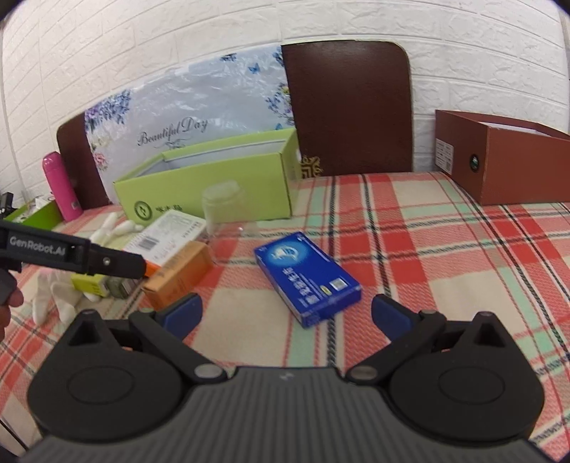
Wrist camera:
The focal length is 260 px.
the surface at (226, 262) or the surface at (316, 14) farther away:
the surface at (316, 14)
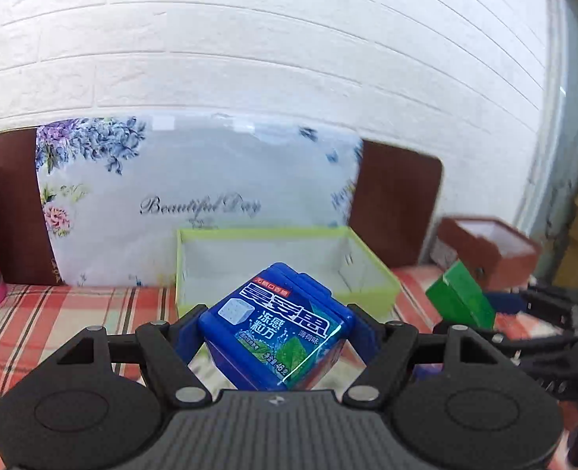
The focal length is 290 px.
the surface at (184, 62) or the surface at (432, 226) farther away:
the surface at (432, 226)
